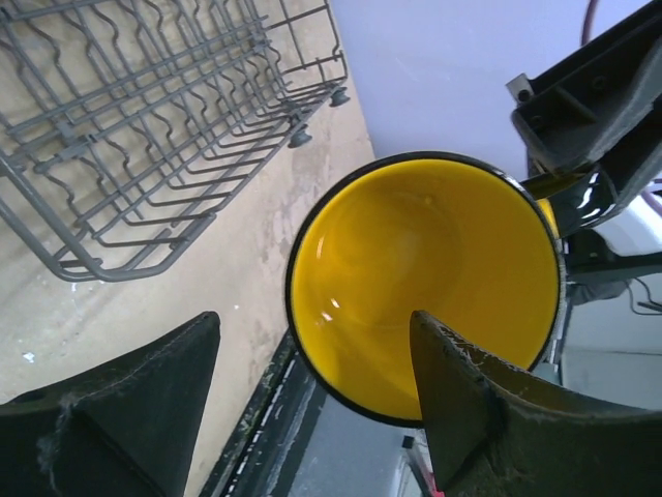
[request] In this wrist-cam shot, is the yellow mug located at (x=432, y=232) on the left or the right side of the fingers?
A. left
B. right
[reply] B. right
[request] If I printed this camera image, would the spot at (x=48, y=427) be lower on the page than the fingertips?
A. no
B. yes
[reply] B. yes
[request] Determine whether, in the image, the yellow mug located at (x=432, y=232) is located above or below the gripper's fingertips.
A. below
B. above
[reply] B. above
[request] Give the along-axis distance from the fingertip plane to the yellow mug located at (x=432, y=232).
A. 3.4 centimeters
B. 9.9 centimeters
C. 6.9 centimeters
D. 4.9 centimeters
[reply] A. 3.4 centimeters
